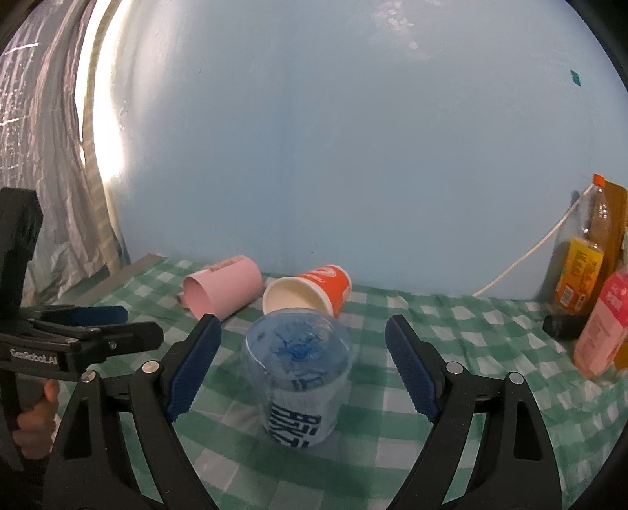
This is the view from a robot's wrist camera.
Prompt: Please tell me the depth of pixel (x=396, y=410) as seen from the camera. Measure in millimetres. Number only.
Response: 185

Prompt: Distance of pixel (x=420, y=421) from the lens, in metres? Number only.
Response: 0.167

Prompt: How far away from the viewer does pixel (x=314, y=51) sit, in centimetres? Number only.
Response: 27.4

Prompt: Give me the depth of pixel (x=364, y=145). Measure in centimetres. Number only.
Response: 31.9

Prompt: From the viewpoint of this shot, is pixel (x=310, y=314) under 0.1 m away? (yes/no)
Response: no

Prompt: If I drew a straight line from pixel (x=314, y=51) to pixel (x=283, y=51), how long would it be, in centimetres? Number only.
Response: 5.1

